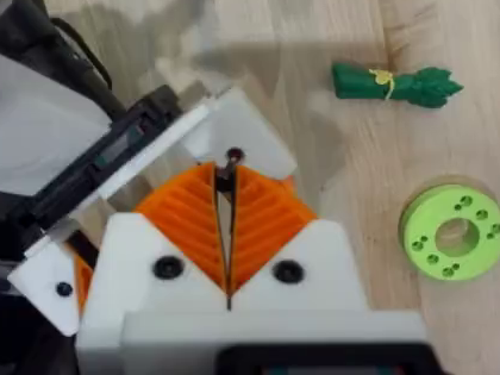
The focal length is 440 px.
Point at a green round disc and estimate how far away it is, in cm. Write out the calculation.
Position in the image: (454, 225)
Edge pixels: (407, 255), (498, 210)
Size in the image = √((498 − 407)² + (255 − 210)²) = 102 px
Real size ≈ 8.6 cm
Distance from the camera = focal length × real size ÷ size in the image = 440 × 8.6 ÷ 102 = 37.1 cm
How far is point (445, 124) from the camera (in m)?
0.387
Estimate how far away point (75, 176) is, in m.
0.217
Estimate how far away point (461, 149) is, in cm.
39.0
